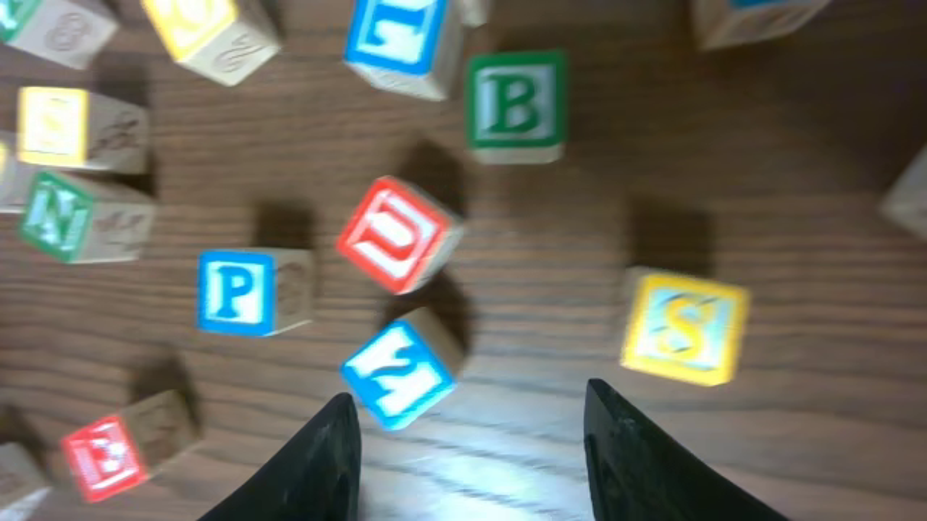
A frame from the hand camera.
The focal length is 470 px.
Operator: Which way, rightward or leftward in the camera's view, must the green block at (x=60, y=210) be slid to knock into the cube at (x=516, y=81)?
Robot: rightward
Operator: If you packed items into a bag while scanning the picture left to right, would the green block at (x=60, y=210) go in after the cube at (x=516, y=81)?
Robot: no
